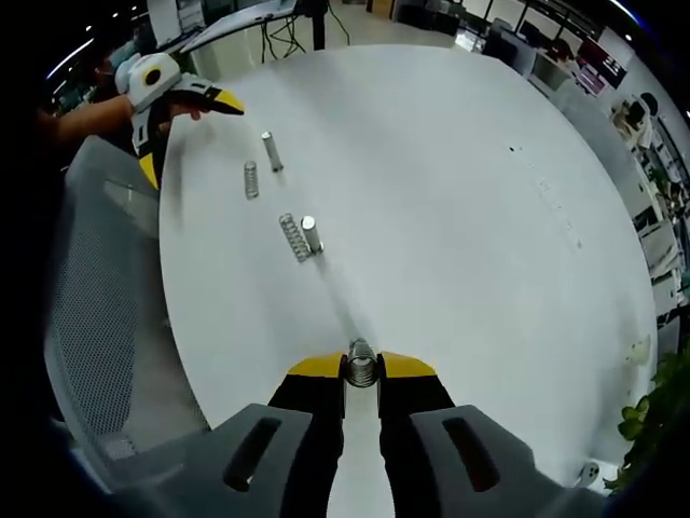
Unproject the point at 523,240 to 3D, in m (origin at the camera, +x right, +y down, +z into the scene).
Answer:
(0.231, -0.020, 0.250)

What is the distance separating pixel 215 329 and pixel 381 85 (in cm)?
47.1

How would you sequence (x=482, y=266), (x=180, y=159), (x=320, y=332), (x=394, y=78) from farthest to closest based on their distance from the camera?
(x=394, y=78) → (x=180, y=159) → (x=482, y=266) → (x=320, y=332)

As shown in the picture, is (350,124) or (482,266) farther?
(350,124)

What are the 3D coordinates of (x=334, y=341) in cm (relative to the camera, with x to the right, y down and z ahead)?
(-1.8, 8.0, 20.1)

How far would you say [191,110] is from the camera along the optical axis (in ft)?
0.715

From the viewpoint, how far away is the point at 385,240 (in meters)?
0.238

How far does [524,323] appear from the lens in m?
0.212

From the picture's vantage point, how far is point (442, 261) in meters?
0.233

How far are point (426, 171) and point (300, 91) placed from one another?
0.277m

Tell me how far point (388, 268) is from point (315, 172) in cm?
14.5

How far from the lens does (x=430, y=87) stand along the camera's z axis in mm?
363

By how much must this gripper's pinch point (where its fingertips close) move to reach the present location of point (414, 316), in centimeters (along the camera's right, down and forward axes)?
(5.5, -0.1, 8.6)

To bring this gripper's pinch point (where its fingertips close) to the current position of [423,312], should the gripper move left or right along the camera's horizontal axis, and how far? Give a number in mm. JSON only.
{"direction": "right", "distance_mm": 64}

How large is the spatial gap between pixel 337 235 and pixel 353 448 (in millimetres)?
221

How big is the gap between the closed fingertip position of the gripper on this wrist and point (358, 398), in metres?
0.092

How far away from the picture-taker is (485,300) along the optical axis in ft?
0.721

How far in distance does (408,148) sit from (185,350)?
37.7cm

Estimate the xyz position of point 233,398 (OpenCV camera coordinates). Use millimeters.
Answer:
(-122, 145, 173)

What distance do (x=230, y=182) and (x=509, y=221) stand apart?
14.81 inches

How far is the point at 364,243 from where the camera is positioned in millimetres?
235

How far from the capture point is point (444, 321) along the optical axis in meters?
0.211

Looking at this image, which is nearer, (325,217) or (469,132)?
(325,217)

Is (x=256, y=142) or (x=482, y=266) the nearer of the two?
(x=482, y=266)

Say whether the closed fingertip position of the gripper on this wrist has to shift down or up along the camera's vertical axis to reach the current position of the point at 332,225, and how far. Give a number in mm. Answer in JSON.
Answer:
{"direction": "up", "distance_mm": 93}

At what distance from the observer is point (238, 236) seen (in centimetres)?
23.2

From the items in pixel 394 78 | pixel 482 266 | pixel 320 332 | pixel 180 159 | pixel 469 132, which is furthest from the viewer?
pixel 394 78
